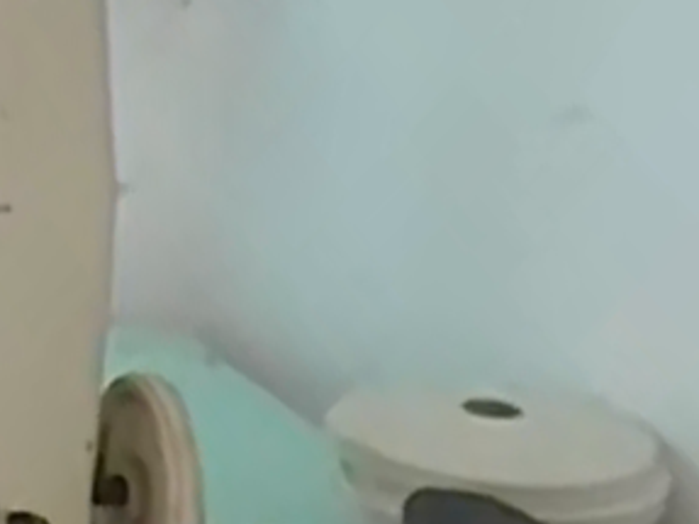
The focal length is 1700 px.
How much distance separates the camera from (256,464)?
4.756 ft

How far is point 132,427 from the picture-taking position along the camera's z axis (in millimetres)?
917

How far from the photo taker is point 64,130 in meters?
0.814

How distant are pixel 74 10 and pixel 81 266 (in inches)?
4.93

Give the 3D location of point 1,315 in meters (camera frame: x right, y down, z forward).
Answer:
(-0.171, 0.026, 0.825)

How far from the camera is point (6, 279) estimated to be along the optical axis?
2.694 feet

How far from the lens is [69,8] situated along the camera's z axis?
2.652 feet

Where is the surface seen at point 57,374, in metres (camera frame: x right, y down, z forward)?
(-0.146, 0.056, 0.845)

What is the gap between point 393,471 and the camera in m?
0.957

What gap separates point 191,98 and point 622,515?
0.817m

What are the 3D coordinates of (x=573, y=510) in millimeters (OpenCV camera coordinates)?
(126, 140, 971)

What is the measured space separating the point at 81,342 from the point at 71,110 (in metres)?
0.117

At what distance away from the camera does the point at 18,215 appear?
814 millimetres

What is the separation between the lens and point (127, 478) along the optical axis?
919mm

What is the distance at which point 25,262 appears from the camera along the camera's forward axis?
2.703 feet
